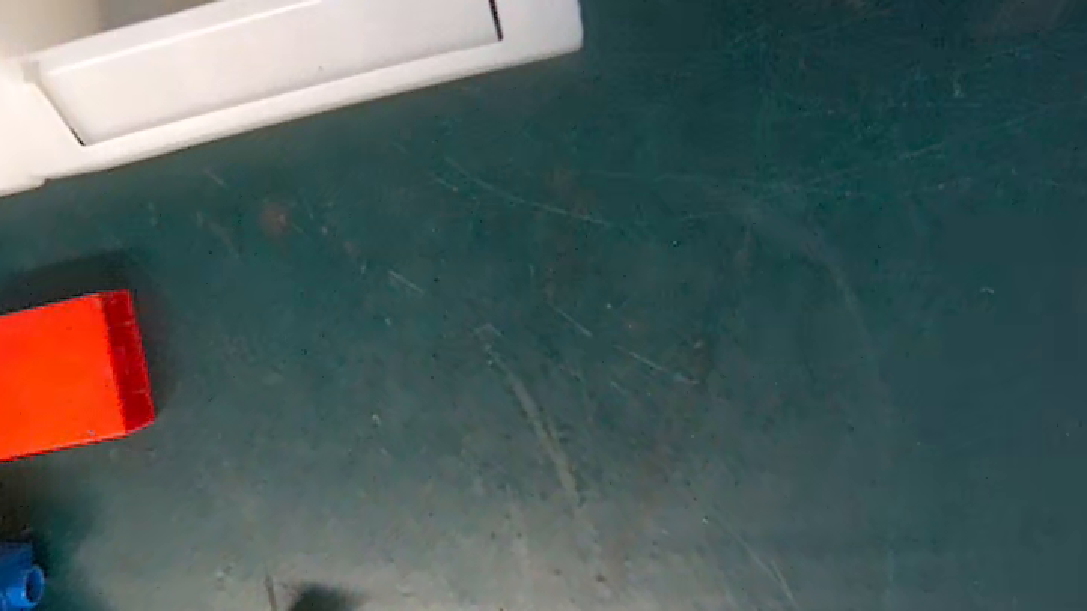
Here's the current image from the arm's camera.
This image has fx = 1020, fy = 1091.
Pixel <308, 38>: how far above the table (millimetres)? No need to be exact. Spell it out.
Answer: forty-one millimetres
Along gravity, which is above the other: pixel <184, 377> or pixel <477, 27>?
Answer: pixel <477, 27>
